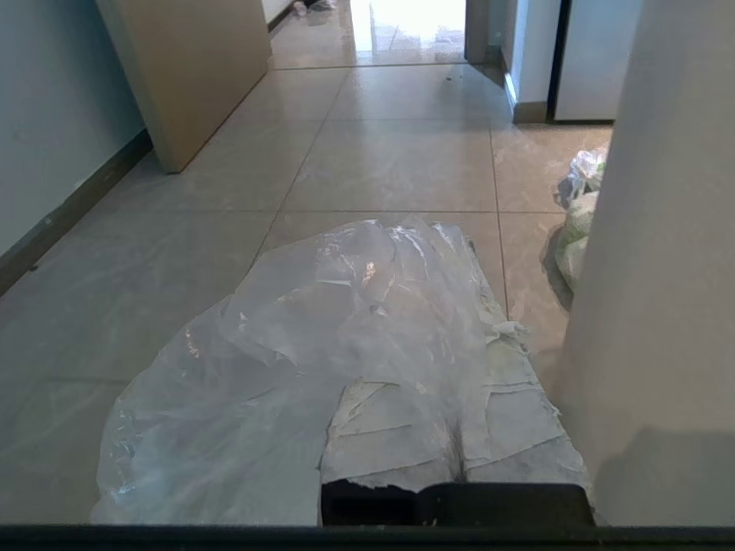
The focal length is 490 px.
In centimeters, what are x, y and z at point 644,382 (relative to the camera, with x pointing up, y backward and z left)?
(-9.9, -44.6, -25.5)

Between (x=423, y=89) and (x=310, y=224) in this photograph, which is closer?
(x=310, y=224)

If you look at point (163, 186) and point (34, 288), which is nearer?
point (34, 288)

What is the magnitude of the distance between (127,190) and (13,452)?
92.5cm

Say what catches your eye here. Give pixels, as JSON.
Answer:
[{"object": "trash bag", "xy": [321, 337]}]

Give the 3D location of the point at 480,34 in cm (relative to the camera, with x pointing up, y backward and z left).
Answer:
(106.2, -217.4, -49.8)

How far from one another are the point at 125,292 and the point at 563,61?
1445mm

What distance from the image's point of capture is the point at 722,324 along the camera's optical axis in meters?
0.31

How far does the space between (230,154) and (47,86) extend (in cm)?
54.6

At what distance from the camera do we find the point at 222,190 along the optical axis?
5.046ft

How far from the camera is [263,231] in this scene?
1.35m

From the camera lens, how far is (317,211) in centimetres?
140.8

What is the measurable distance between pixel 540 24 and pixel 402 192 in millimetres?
708

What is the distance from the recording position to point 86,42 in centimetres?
150.8

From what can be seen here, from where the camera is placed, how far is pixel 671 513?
38.0 centimetres

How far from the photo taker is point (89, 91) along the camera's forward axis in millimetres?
1528

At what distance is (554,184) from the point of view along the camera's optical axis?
1.41m

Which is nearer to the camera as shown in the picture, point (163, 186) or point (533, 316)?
point (533, 316)
